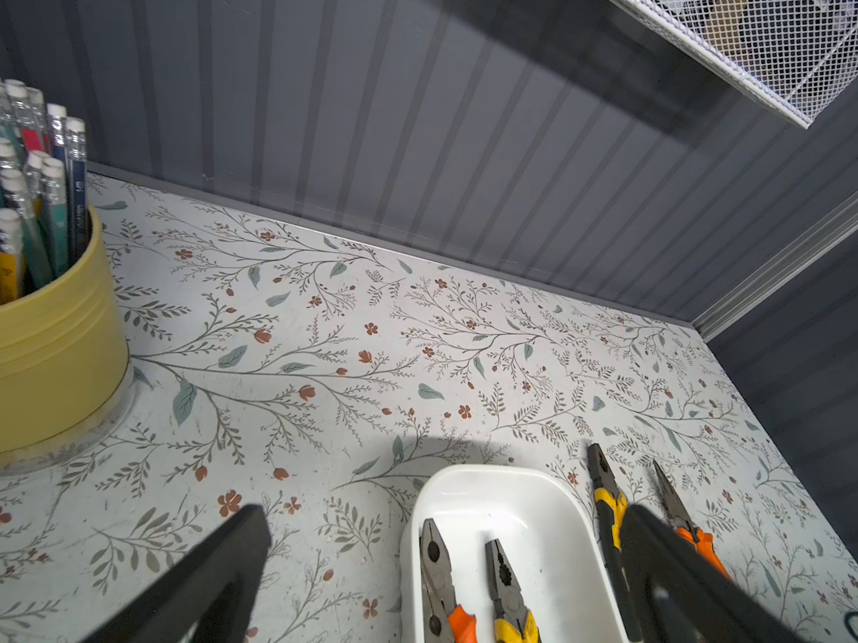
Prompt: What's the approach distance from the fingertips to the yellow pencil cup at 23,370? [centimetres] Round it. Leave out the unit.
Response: 9

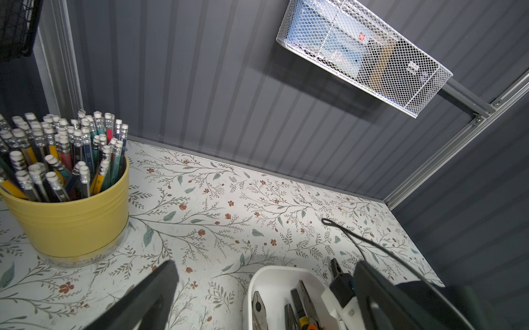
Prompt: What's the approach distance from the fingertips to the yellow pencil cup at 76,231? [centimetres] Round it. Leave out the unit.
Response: 11

